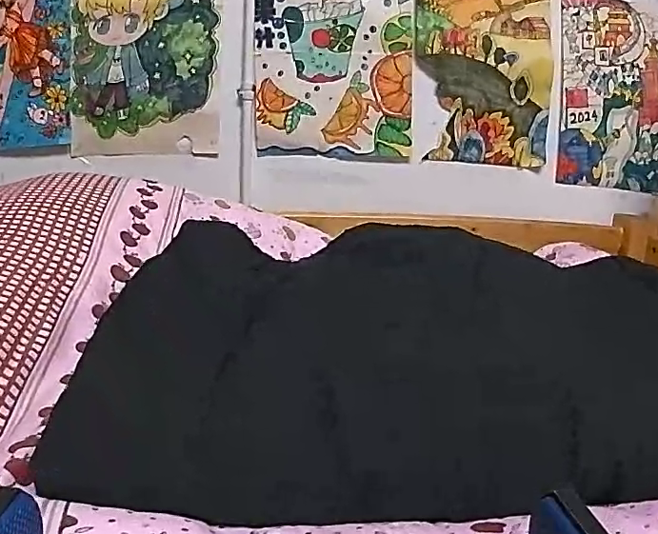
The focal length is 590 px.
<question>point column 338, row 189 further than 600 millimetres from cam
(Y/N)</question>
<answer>Y</answer>
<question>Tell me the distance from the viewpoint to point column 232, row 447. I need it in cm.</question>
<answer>about 24.7 centimetres</answer>
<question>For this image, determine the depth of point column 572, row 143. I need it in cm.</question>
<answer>about 100.6 centimetres</answer>
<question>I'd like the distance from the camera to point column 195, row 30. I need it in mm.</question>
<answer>about 884 millimetres</answer>
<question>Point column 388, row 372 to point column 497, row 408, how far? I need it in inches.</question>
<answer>about 2.2 inches</answer>
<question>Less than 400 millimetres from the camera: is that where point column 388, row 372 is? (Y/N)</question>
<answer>Y</answer>
